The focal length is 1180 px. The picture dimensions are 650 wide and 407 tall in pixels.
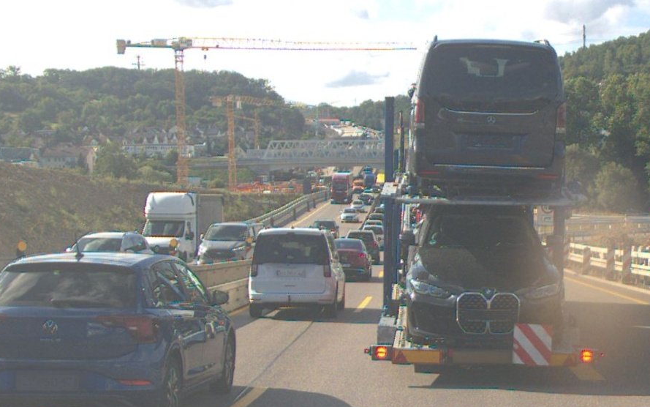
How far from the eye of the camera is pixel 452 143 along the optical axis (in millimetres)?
13479

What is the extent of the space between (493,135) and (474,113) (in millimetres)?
328

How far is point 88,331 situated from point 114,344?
21 cm

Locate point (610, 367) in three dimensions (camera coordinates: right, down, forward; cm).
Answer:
(364, 200, 1478)

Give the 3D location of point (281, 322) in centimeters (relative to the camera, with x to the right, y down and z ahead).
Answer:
(-87, 225, 2368)

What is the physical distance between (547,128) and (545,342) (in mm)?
2356

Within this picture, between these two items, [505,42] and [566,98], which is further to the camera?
[566,98]

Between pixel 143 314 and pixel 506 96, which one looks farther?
pixel 506 96

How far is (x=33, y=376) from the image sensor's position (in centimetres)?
927

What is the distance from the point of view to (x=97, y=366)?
30.1ft

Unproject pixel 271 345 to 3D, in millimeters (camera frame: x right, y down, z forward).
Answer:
(-817, 2092, 18504)

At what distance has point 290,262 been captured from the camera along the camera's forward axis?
2415 cm

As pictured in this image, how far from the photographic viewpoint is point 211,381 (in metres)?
11.5

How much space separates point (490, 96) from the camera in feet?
43.9

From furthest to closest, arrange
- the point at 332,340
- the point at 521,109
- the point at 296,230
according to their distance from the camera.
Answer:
the point at 296,230 > the point at 332,340 > the point at 521,109

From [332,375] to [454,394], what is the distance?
7.63 feet

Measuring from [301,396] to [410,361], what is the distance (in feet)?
4.69

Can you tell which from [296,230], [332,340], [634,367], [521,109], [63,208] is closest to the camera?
[521,109]

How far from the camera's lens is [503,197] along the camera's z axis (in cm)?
1400

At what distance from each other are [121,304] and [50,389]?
2.63 ft

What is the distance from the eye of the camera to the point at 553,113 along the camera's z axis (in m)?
13.3

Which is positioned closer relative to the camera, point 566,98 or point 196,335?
point 196,335

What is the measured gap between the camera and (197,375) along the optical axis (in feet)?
35.0
